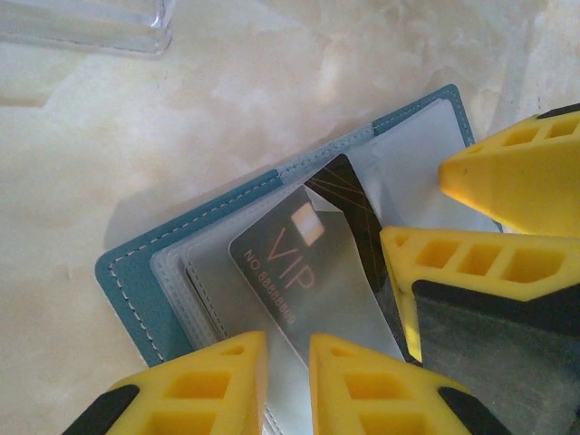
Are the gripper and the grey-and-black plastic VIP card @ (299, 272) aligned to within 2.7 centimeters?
yes
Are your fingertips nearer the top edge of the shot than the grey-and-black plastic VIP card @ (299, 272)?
no
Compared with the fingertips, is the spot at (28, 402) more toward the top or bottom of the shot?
bottom
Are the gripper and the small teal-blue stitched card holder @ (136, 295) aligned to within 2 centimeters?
no
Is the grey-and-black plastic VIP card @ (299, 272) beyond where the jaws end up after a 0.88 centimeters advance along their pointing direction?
yes
